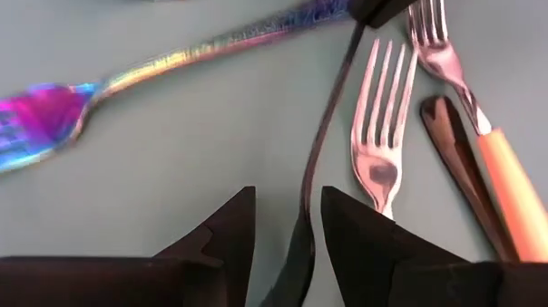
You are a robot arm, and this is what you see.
[request] From the wrist camera's view, which side of the orange handle at (521, 203) faces away from the gripper: right or left?
A: left
B: right
[reply] B
[request] The silver fork at (376, 158) would fall on which page of a book spread, right or left, if the image is printed as-is?
A: right
B: left
[reply] A
[request] After turning the printed photo 180 degrees, which side of the silver fork at (376, 158) is the orange handle at (521, 203) on, right or left?
A: right
B: left
[reply] B
